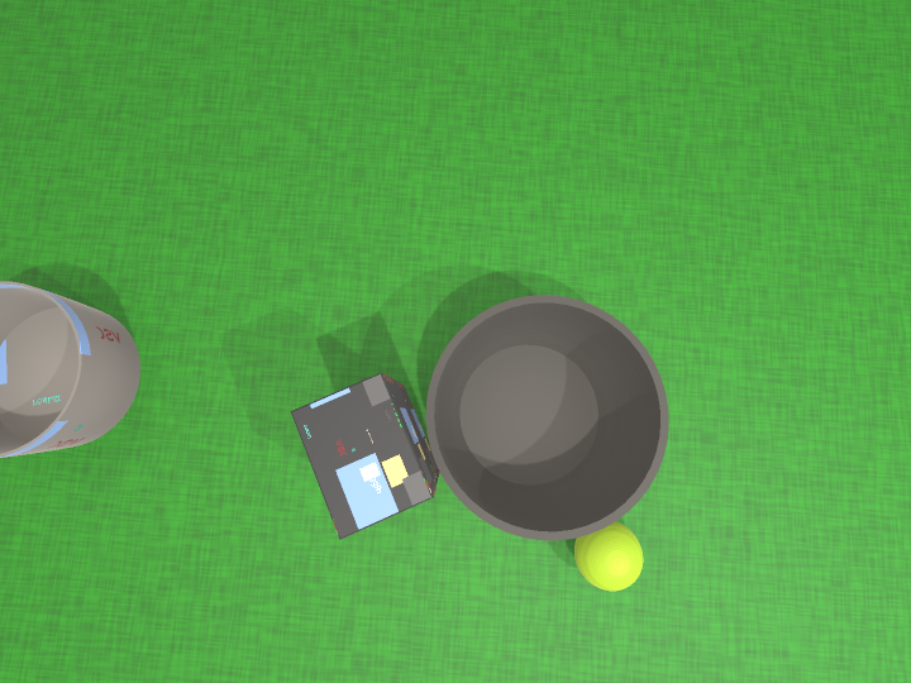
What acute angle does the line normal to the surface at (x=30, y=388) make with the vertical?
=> 0 degrees
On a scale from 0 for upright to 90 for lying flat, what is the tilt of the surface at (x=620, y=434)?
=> 18 degrees
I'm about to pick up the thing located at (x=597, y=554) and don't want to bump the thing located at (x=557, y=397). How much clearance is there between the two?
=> 1.6 cm
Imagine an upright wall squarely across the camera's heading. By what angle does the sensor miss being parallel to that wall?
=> 82 degrees
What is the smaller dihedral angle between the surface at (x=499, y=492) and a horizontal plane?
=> 69 degrees
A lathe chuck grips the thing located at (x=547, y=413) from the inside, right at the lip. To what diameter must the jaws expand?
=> 12.1 cm
